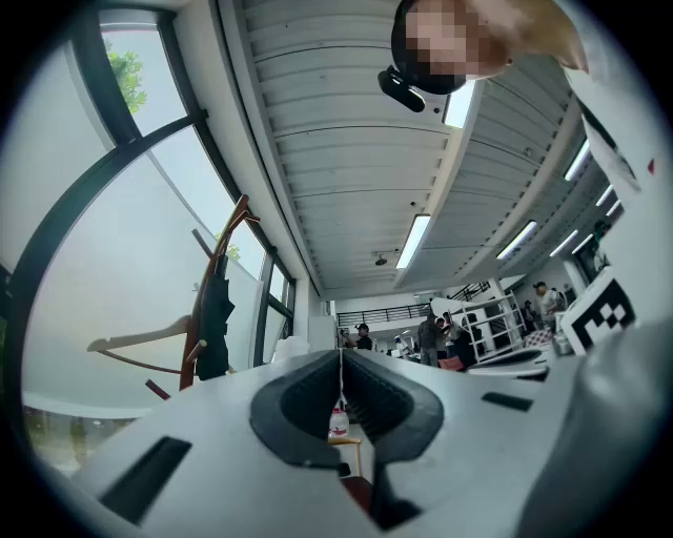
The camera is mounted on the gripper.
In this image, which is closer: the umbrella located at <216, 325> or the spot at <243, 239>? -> The umbrella located at <216, 325>.
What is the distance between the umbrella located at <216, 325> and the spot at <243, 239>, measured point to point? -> About 1490mm.
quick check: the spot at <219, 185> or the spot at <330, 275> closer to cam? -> The spot at <219, 185>.
